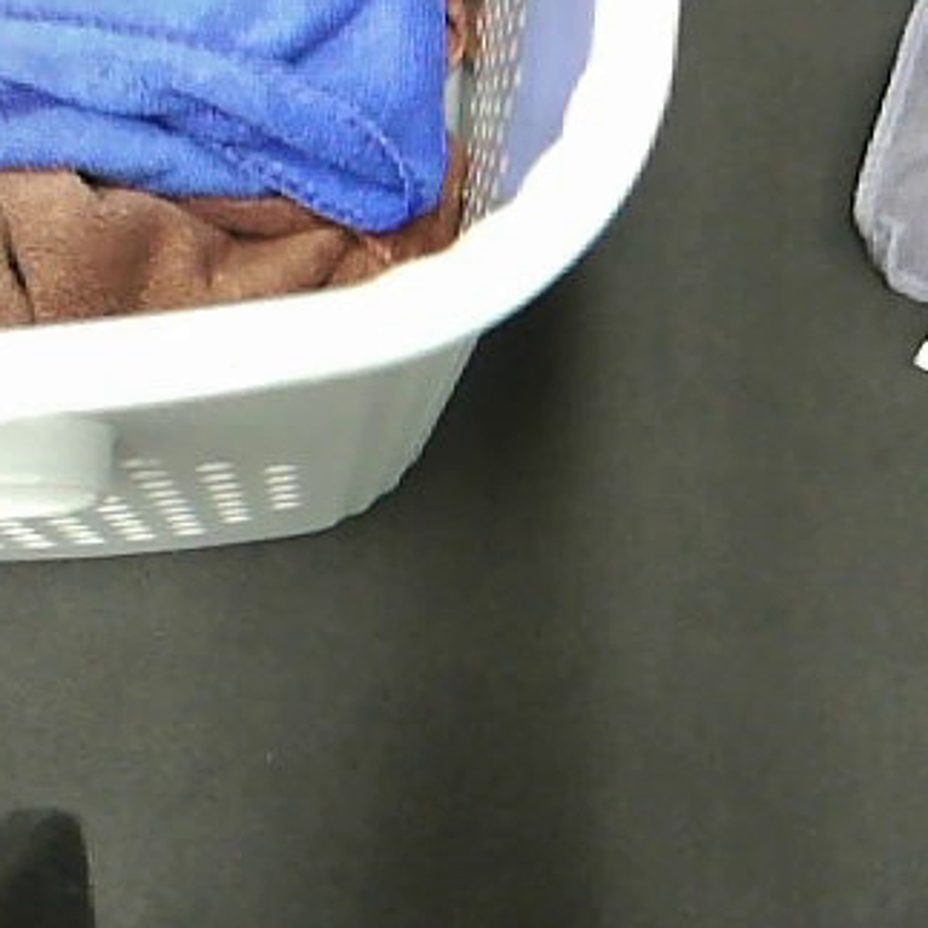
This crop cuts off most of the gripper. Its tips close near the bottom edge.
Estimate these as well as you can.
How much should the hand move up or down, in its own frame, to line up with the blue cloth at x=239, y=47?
up: 60 mm
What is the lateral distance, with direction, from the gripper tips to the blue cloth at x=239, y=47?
left: 53 mm
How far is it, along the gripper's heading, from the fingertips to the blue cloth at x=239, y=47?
206 mm
